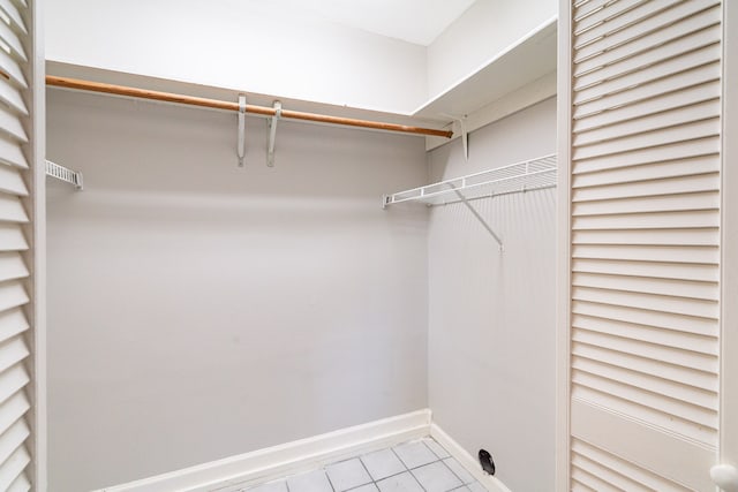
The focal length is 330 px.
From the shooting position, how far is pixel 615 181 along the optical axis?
26.5 inches

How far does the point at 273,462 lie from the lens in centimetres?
179

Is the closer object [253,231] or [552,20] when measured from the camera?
[552,20]

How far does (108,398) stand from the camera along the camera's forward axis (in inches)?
60.7

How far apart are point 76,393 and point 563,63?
2207 millimetres

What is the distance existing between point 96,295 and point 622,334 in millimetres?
1957

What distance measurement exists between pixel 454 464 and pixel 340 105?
79.2 inches

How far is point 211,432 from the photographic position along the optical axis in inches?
67.1

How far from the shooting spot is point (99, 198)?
4.95 feet

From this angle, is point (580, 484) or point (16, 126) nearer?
point (16, 126)

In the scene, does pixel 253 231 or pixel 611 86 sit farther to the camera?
pixel 253 231

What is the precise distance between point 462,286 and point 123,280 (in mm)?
1697

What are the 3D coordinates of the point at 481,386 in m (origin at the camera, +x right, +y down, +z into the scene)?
(0.58, 0.73, 1.71)

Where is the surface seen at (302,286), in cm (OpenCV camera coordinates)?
(-38, 23, 187)

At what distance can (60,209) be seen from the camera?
146 cm

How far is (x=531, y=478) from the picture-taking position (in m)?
1.43

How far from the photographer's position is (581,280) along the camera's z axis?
74cm

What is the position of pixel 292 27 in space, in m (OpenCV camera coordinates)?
(-0.41, -1.17, 1.76)

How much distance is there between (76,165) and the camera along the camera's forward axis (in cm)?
147

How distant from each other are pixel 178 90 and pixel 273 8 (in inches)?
27.9

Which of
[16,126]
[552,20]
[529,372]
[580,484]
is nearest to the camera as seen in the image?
[16,126]

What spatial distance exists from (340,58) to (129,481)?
2415 millimetres

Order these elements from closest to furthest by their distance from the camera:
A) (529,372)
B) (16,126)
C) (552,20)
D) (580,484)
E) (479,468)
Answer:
1. (16,126)
2. (580,484)
3. (552,20)
4. (529,372)
5. (479,468)
